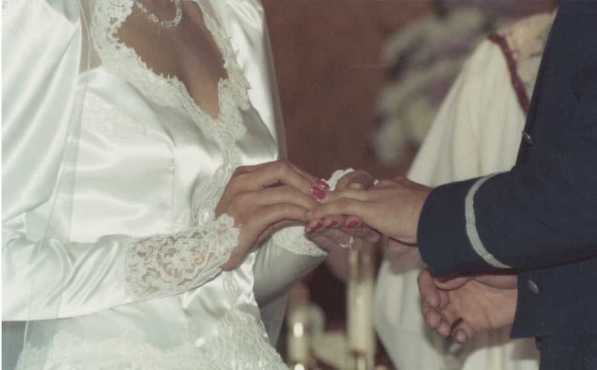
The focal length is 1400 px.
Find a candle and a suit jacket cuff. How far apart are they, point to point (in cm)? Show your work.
Candle: at (361, 309), depth ~ 288.1 cm
Suit jacket cuff: at (452, 230), depth ~ 186.6 cm
Offset in the image plane ~ 20.9 cm
Depth offset = 288.1 - 186.6 = 101.5 cm
Total distance = sqrt(offset in the image plane**2 + depth offset**2) = sqrt(20.9**2 + 101.5**2) = 103.6 cm
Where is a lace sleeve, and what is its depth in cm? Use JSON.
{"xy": [179, 258], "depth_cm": 189.5}
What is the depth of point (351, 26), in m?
2.734
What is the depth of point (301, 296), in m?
2.920
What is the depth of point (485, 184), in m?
1.873
